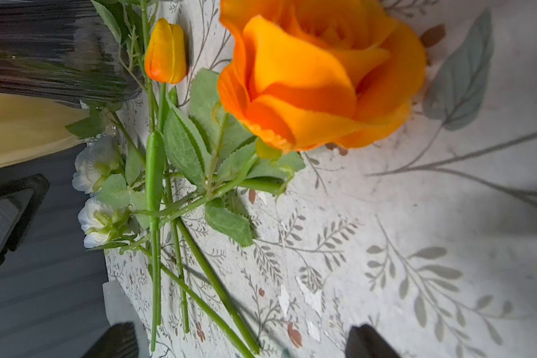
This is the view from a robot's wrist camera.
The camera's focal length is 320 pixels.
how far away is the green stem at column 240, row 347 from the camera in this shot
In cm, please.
around 22.7cm

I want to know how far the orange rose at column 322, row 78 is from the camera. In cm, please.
around 9.0cm

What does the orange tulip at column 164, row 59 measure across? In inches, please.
around 1.1in

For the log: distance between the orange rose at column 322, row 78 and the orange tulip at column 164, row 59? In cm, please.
around 17.8cm

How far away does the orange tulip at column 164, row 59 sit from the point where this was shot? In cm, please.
around 24.0cm

